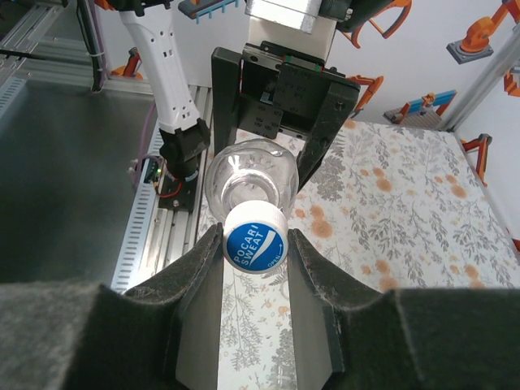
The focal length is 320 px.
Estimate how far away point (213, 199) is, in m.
0.185
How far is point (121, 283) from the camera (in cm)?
54.7
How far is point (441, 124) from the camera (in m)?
1.013
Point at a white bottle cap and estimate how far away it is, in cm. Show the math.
Location: (255, 225)
Edge pixels: (223, 237), (287, 237)
Span in the image = 287 − 223 = 64 px
Actual span ≈ 2.7 cm
Depth = focal length × actual span ÷ span in the image = 320 × 2.7 ÷ 64 = 13.5 cm
